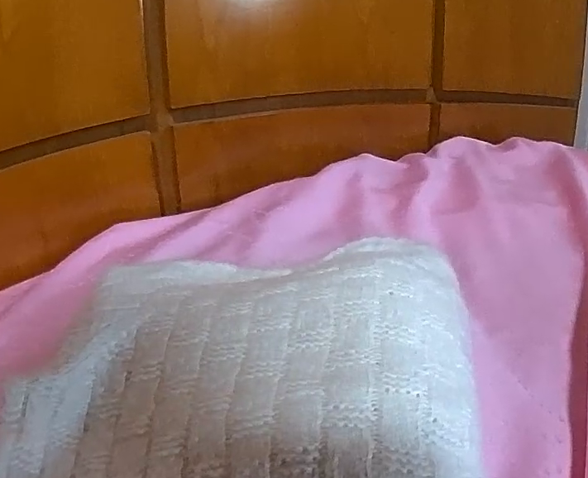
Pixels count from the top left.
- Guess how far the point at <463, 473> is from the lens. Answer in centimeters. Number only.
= 16.3
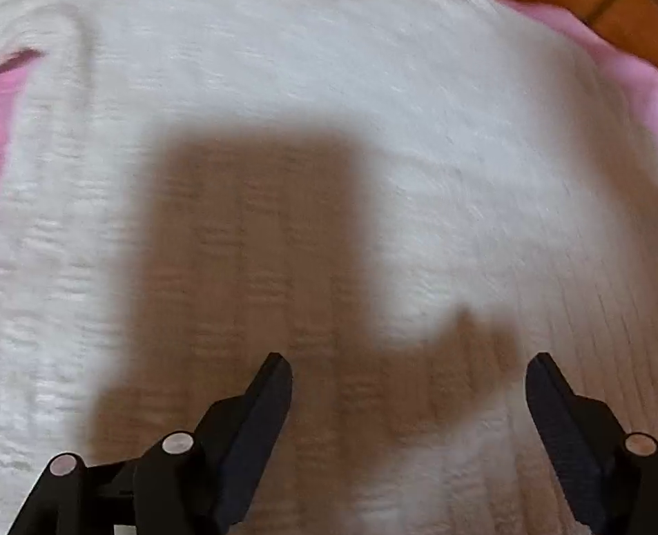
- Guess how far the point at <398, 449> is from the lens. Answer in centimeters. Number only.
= 14.9
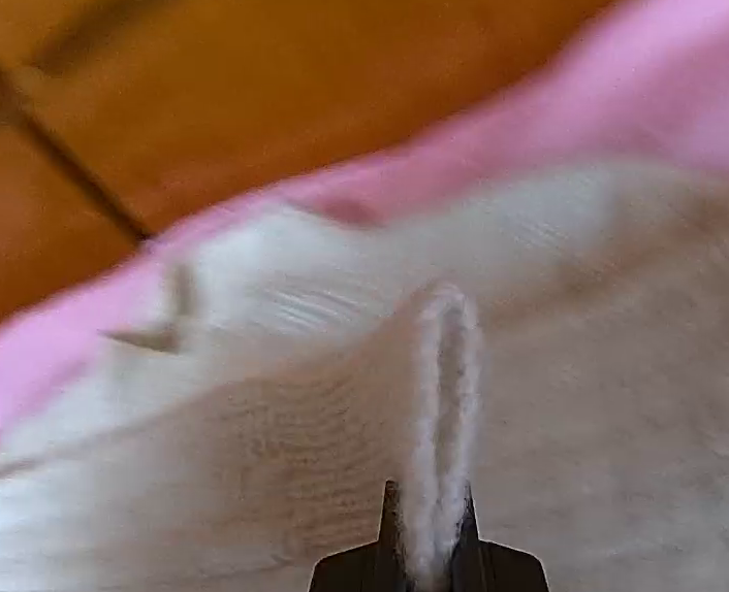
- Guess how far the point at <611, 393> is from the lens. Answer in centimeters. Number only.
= 16.7
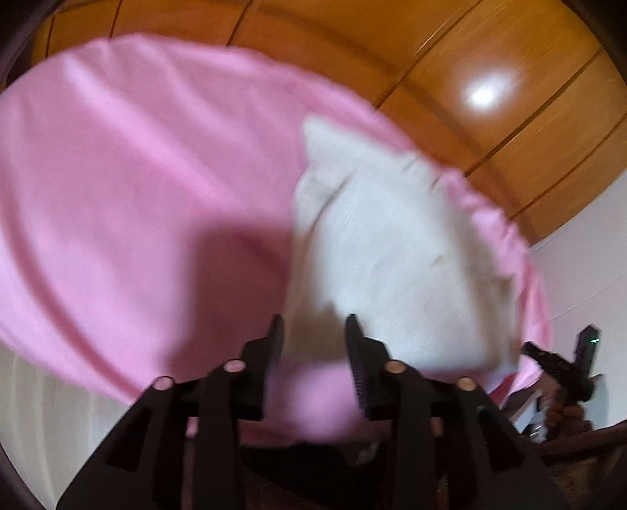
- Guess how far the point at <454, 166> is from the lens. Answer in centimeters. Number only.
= 63.8
